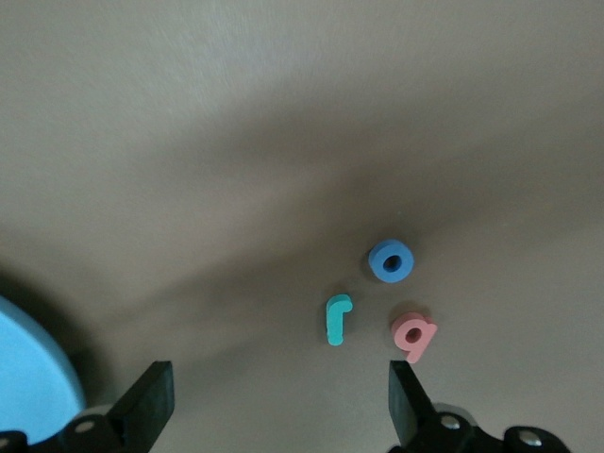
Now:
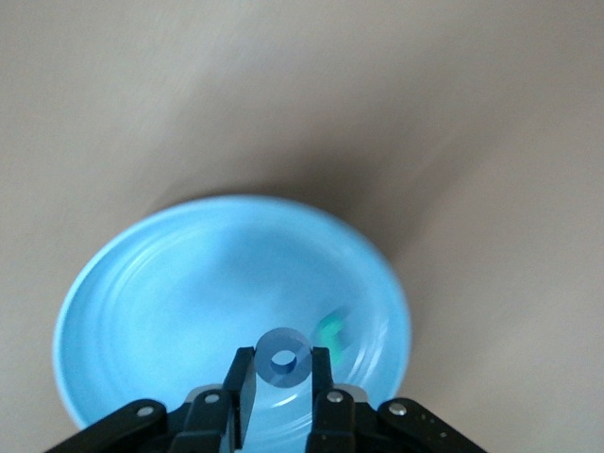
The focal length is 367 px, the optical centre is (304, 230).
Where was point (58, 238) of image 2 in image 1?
out of view
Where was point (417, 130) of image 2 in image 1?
[164, 260]
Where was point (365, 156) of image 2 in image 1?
[105, 264]
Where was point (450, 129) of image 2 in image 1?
[198, 271]
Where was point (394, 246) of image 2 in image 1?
[120, 351]
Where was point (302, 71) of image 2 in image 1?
[53, 169]
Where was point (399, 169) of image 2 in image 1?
[139, 287]
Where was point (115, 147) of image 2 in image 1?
out of view
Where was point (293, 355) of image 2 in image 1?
moved
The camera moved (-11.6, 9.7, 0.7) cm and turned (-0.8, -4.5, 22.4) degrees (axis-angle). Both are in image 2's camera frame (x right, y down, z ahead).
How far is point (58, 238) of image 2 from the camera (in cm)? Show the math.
Same point in image 1: out of view, so can't triangulate
Depth by eye ≈ 19.6 cm
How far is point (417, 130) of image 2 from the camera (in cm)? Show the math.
Same point in image 1: (164, 260)
Lens distortion: small
With the camera's turn undone = (164, 260) rotated by (0.8, 4.5, -22.4) degrees = (216, 299)
Parallax in x = 216 - 417 = -201 px
Pixels from centre = 216 - 304 = -88 px
Depth = (focal length * move right - pixels from centre * move ahead) / parallax = (367 * (-11.6) - (-88) * 0.7) / (-201) = (-4257.2 - (-61.6)) / (-201) = -4195.6 / (-201) = 20.9 cm
